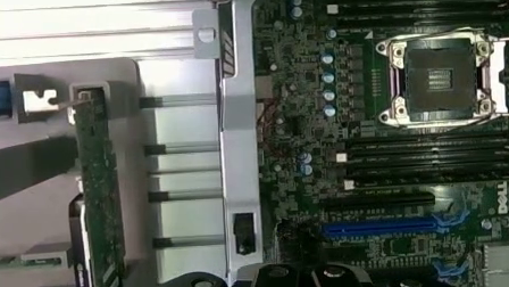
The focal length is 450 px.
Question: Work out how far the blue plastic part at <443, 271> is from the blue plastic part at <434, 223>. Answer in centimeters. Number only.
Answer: 4

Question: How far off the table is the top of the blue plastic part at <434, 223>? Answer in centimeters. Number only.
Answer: 3

